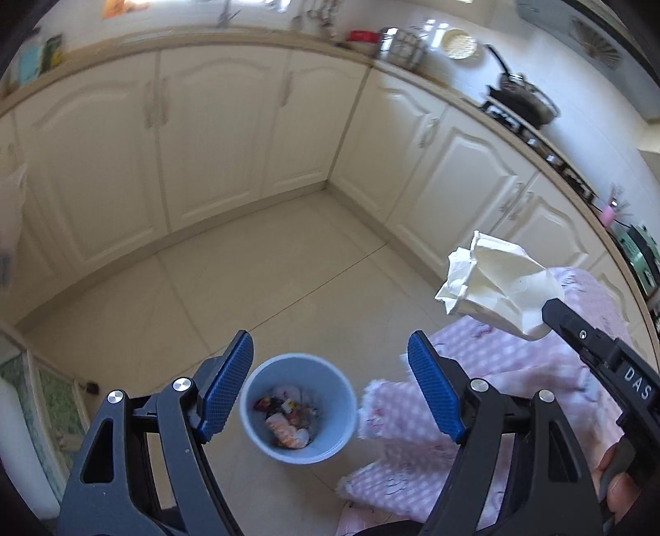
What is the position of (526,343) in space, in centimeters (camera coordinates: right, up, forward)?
(25.2, -9.6, 24.5)

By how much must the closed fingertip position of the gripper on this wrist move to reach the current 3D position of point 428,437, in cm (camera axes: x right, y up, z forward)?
(13.4, -19.4, 14.1)

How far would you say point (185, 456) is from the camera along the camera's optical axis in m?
0.04

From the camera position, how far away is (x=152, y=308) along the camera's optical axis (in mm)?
722

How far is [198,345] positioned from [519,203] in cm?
120.6

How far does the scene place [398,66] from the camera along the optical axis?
1027mm

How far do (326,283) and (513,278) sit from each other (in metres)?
0.89

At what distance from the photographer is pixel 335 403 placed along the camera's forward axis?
1.872 ft

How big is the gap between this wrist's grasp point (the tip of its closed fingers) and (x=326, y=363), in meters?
0.45

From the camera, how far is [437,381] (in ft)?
0.27

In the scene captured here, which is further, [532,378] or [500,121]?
[500,121]

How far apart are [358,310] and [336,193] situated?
0.69 metres

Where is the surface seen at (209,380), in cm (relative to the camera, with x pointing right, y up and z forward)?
(-4.1, -3.8, 7.3)

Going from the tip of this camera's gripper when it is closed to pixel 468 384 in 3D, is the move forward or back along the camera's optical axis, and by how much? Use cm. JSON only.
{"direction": "back", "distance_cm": 6.0}

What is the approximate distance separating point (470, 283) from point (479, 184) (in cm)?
88.0

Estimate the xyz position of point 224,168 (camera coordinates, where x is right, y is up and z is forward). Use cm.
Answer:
(-37.9, 36.2, 81.3)

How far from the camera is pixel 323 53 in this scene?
66.7cm

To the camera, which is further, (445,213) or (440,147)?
(445,213)

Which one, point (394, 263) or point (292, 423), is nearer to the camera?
point (292, 423)

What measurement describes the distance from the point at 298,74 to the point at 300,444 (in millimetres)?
1143

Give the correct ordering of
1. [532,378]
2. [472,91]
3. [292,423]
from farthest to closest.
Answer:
[472,91] → [292,423] → [532,378]

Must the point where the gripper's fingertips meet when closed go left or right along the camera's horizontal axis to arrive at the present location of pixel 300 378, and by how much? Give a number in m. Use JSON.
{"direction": "left", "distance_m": 0.078}

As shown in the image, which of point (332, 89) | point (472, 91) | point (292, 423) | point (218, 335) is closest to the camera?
point (292, 423)

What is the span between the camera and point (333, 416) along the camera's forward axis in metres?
0.57

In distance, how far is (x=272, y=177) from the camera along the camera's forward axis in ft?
3.39

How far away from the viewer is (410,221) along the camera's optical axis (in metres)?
1.11

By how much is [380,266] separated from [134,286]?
1.05 m
